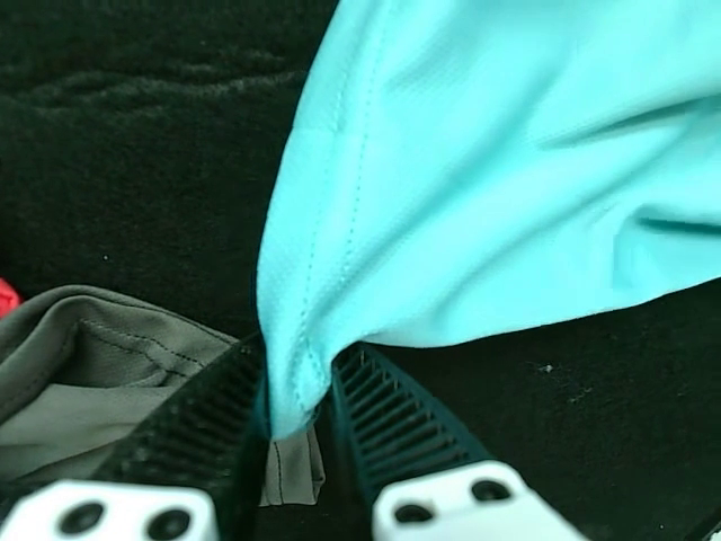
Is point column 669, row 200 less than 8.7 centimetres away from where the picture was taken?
nope
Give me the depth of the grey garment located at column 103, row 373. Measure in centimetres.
17.5 centimetres
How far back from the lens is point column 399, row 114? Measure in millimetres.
129 millimetres
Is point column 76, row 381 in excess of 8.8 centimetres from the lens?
yep
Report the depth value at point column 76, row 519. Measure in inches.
2.7 inches
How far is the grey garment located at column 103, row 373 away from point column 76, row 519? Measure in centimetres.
11.5 centimetres
